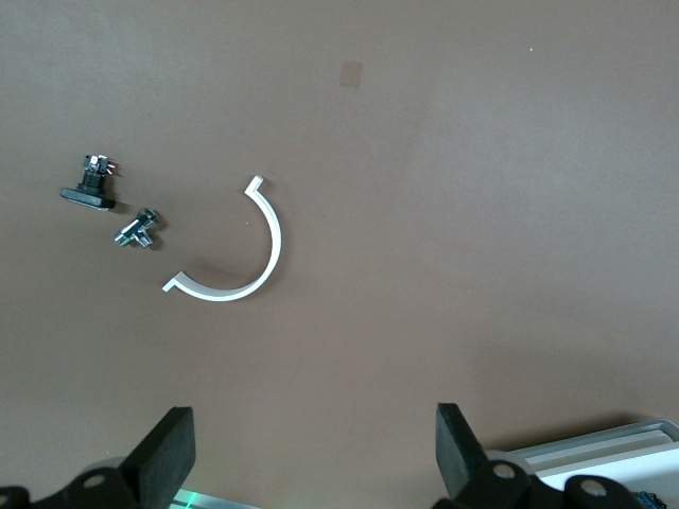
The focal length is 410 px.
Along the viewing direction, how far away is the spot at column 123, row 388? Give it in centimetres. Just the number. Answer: 58.5
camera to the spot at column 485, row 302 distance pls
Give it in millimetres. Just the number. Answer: 553
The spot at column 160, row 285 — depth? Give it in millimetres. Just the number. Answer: 549
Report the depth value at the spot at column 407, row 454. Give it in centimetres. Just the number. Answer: 60.8
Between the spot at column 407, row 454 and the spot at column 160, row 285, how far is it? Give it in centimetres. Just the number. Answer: 43.0
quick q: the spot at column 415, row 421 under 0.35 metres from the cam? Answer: No
